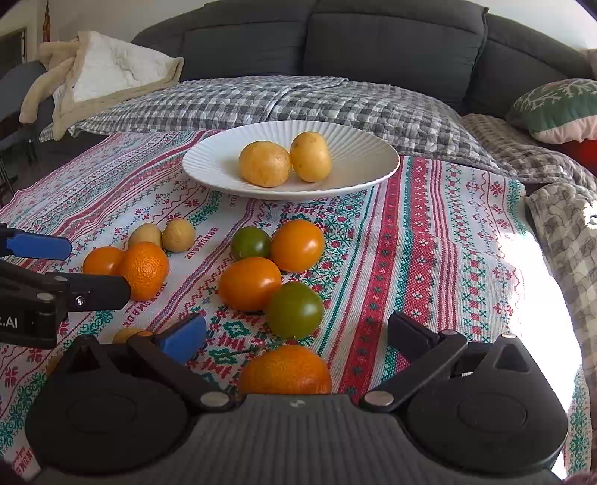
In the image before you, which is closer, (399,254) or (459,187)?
(399,254)

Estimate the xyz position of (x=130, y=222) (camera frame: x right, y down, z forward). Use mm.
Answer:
(-153, -28, 223)

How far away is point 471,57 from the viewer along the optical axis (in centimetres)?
53.6

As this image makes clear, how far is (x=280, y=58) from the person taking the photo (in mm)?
799

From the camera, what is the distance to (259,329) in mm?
145

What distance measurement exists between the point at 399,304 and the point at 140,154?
43.0 cm

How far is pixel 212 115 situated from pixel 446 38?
71.0 centimetres

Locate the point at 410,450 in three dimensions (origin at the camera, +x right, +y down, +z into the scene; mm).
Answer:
(22, 38, 40)

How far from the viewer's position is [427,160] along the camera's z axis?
286 mm

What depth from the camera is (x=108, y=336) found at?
0.137 metres

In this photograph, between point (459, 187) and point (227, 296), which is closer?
point (227, 296)

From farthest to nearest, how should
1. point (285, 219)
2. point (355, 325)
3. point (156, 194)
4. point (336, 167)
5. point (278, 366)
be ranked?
point (336, 167) → point (156, 194) → point (285, 219) → point (355, 325) → point (278, 366)

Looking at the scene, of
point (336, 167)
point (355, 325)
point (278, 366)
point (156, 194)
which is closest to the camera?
point (278, 366)

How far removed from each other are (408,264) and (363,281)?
37 millimetres

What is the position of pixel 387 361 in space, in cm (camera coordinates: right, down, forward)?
(4.6, 5.4, 12.7)

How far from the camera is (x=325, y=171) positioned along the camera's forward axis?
0.835 feet

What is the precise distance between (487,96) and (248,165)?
0.773 meters

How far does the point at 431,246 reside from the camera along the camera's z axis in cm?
18.3

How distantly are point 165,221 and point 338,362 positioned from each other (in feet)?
0.637

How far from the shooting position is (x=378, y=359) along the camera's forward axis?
0.129 meters

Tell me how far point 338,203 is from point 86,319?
224 millimetres

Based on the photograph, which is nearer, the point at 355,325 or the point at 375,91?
the point at 355,325

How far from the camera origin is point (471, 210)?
0.781ft
